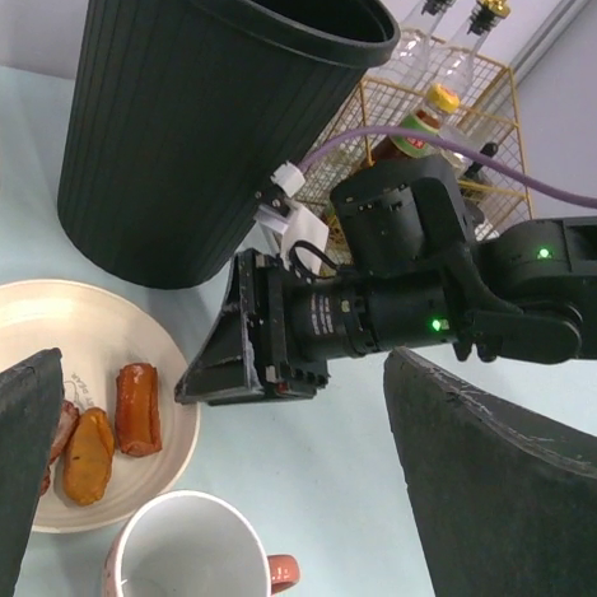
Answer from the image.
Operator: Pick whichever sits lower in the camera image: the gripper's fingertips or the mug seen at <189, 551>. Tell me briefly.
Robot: The mug seen at <189, 551> is lower in the camera image.
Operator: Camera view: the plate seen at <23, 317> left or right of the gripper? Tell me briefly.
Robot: Left for the plate seen at <23, 317>.
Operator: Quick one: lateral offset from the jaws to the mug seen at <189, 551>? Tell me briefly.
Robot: Approximately 21 mm left.
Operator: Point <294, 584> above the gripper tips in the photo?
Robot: No.
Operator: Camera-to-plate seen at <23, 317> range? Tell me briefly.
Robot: About 436 mm.
